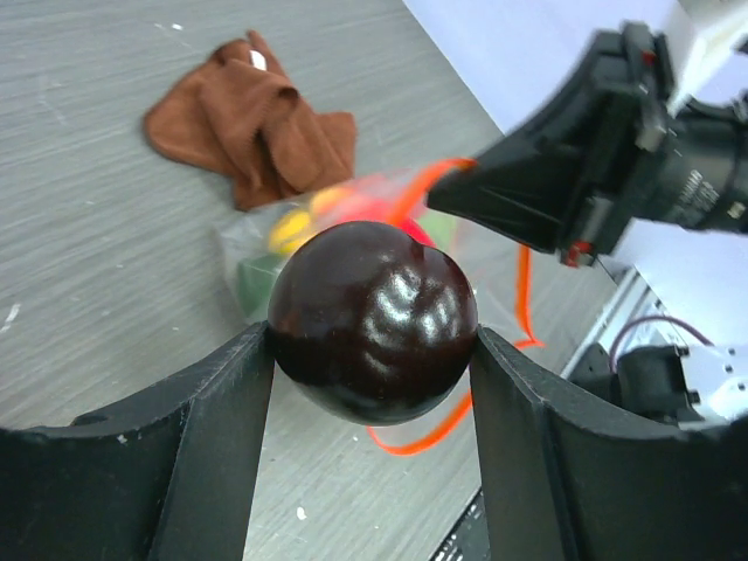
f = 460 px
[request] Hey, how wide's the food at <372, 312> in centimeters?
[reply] around 5.8 cm
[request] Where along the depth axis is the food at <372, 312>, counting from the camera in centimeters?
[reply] around 11.6 cm
